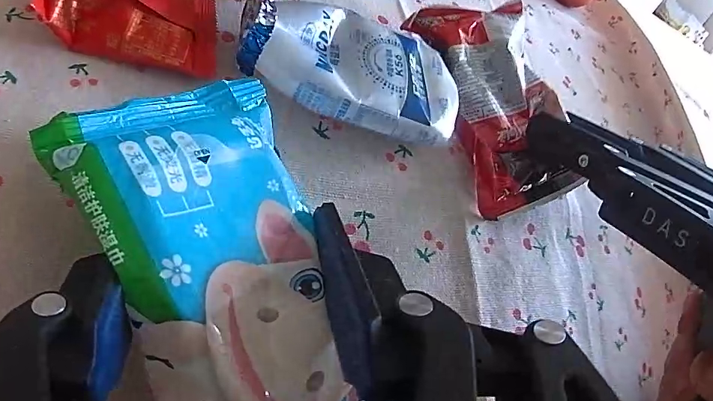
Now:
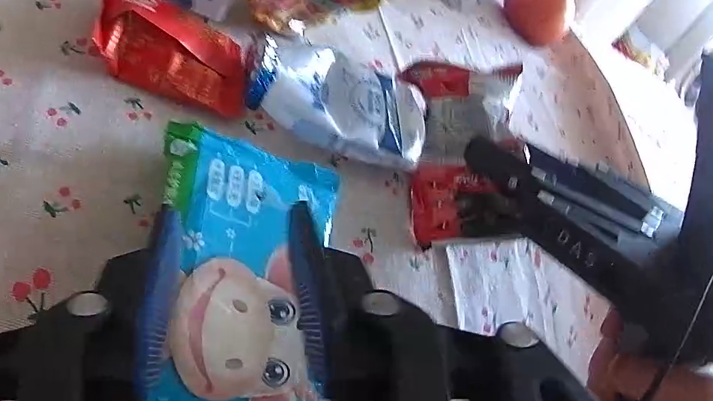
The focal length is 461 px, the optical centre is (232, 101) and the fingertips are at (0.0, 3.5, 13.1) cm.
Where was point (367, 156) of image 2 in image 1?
[385, 125]
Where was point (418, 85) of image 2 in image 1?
[430, 35]
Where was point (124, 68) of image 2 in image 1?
[79, 36]
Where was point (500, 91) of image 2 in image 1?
[513, 28]
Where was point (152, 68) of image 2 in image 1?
[110, 33]
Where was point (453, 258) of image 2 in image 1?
[475, 247]
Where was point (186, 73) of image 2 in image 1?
[147, 33]
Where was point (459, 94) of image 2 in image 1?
[478, 42]
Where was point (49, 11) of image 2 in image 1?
out of view
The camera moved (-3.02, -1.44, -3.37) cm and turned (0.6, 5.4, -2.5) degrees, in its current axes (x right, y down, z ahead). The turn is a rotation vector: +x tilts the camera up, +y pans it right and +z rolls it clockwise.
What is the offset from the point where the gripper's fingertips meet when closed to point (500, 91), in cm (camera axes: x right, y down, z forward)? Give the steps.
In image 1: (513, 28)
Lens distortion: too large to triangulate
Depth ≈ 22.1 cm
Right of the camera ≈ 14.6 cm
Down from the camera ≈ -0.6 cm
From the fingertips = (right, down, depth) − fingertips = (14.6, -0.6, 22.1) − (0.0, 3.5, 13.1) = (14.6, -4.1, 9.0) cm
Would closing now pinch that exact spot? no
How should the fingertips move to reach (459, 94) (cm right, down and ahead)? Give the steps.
In image 1: (478, 42)
Lens distortion: noticeable, but triangulation still works here
With the camera's turn undone = (478, 42) rotated by (-0.6, -5.4, 2.5) degrees = (427, 59)
Disparity in y = 59 − 94 = -35 px
Pixels from centre = 59 − 101 = -42 px
Depth = (focal length × move down − pixels from centre × move ahead) ÷ disparity = (461 × (-1.44) − (-42) × (-3.37)) ÷ (-35) = (-663.84 − 141.54) ÷ (-35) = -805.38 ÷ (-35) = 23.0 cm
Right of the camera ≈ 12.4 cm
Down from the camera ≈ -0.4 cm
From the fingertips = (right, down, depth) − fingertips = (12.4, -0.4, 23.0) − (0.0, 3.5, 13.1) = (12.4, -3.9, 9.9) cm
Would closing now pinch that exact spot? no
